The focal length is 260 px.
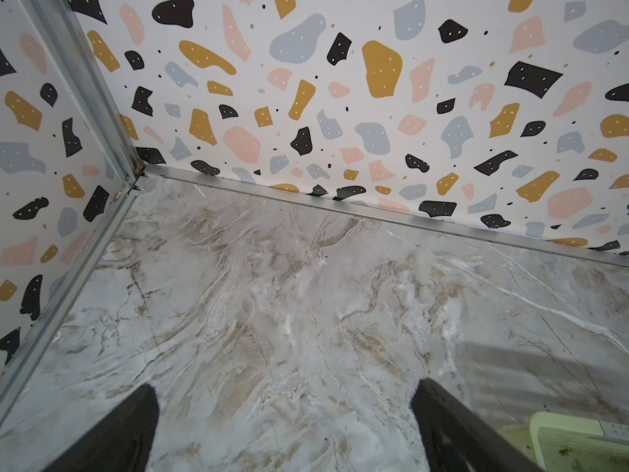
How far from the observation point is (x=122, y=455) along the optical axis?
6.5cm

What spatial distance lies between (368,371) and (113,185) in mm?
471

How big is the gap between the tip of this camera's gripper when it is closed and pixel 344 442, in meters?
0.233

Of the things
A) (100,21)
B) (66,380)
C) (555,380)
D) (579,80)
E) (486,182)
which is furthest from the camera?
(486,182)

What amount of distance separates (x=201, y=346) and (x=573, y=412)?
436 mm

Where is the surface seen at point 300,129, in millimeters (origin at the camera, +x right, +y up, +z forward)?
(-22, 138, 377)

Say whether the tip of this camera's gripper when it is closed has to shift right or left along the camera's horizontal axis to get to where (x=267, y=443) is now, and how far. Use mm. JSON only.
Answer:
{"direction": "left", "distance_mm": 36}

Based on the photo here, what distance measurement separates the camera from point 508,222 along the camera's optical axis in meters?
0.484

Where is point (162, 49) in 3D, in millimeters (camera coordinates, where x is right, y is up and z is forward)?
(-183, 207, 305)

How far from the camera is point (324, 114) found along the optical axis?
358 mm

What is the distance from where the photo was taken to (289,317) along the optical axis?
32.7cm

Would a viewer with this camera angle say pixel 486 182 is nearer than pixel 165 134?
No

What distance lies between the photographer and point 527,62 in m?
0.306

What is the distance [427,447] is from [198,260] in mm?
325

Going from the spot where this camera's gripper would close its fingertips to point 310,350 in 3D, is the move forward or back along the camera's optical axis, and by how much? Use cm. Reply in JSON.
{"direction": "forward", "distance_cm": 22.0}

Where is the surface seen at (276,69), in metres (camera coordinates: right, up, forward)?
(-0.047, 0.184, 0.318)

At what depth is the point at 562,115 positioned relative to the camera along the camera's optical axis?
346mm

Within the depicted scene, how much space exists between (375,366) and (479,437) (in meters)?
0.266

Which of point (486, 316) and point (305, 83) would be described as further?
point (486, 316)

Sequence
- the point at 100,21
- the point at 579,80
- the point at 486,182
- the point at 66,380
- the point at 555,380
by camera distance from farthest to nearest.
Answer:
1. the point at 486,182
2. the point at 555,380
3. the point at 579,80
4. the point at 100,21
5. the point at 66,380

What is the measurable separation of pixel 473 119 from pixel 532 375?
0.300 m

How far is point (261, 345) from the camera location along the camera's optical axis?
304 mm

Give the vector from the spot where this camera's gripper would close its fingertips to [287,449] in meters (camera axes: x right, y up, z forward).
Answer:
(-0.017, -0.146, 0.165)

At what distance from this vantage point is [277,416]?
269 mm

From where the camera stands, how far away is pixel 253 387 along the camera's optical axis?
279 millimetres

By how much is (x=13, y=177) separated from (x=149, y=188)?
0.152 metres
